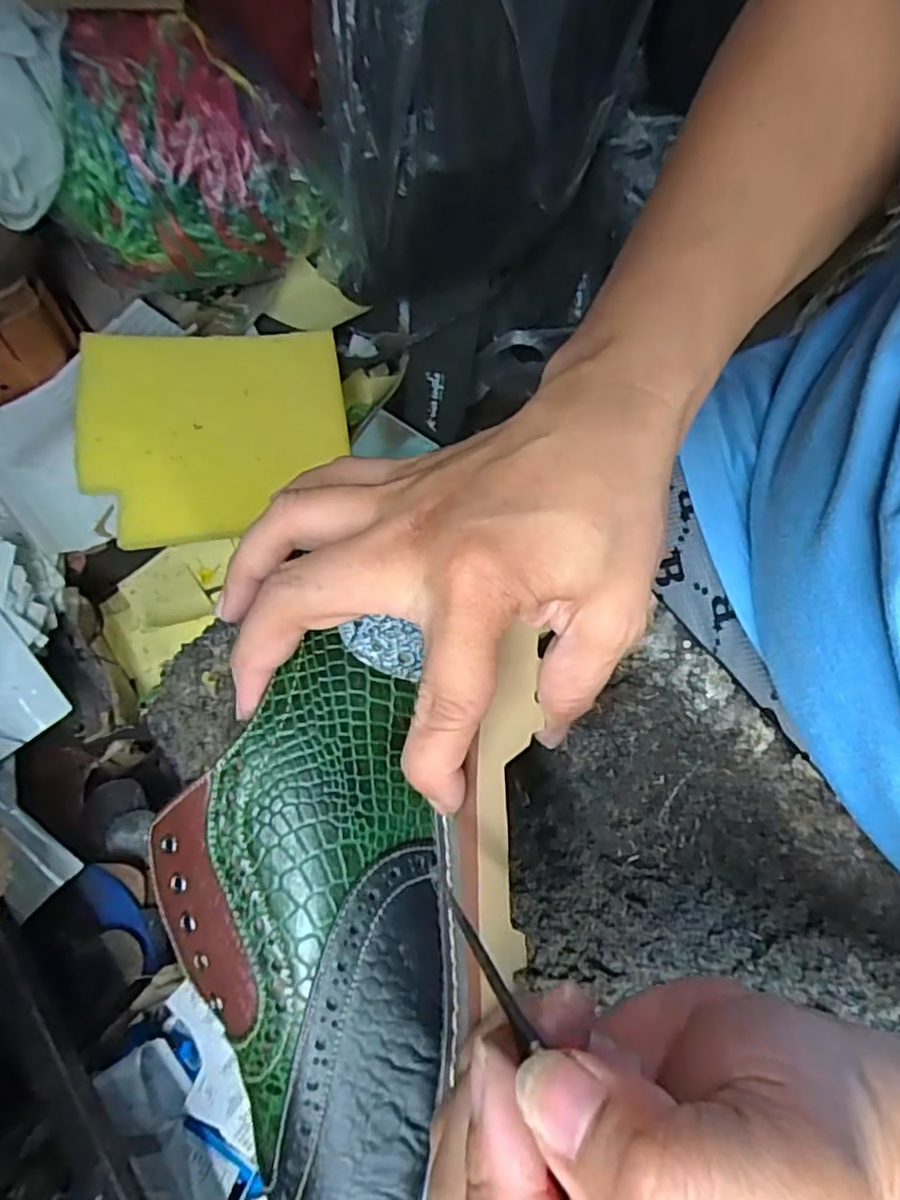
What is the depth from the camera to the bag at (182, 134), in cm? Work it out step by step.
Edges: (53, 208), (339, 208)
True size parallel to the image plane ≈ 29.3 cm
Apparent size = 339 - 53 = 286 px
Focal length ≈ 660 px
Depth = focal length * true size / apparent size = 660 * 29.3 / 286 = 67.6 cm
